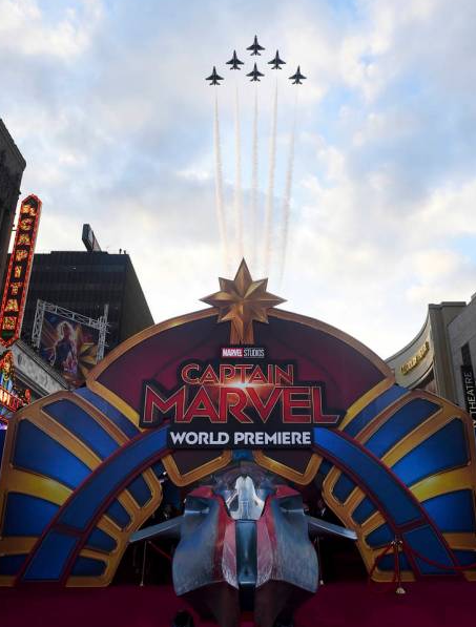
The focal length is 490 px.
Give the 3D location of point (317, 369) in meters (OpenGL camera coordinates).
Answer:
(2.07, -1.45, -12.84)

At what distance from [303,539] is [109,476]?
7.36 meters

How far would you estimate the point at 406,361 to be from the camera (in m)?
43.9

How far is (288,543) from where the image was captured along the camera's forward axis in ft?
16.2

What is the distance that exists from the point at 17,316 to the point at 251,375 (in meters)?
21.7

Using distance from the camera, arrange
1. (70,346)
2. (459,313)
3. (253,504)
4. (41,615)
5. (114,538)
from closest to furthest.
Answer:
(253,504) → (41,615) → (114,538) → (459,313) → (70,346)

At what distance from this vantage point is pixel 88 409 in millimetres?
12127

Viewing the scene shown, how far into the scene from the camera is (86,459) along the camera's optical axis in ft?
38.2

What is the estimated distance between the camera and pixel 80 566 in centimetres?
1094

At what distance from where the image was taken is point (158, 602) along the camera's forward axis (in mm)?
9058

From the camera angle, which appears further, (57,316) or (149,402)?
(57,316)

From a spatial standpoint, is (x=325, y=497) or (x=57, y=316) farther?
(x=57, y=316)

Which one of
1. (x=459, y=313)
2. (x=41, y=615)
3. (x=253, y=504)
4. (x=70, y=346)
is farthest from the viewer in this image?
(x=70, y=346)

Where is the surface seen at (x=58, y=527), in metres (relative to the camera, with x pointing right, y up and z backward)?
(-4.04, -4.83, -11.09)

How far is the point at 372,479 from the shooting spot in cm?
1150

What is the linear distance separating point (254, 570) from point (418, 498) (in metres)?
8.22

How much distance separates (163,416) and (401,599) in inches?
249

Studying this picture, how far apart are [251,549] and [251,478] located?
117 cm

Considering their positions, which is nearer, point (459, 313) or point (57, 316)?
point (459, 313)

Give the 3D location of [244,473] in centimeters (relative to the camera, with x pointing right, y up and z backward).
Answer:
(8, -192, -592)

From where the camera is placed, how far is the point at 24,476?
11411 mm

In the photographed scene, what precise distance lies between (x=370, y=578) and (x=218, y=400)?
5220 mm

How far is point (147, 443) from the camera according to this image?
11.8m
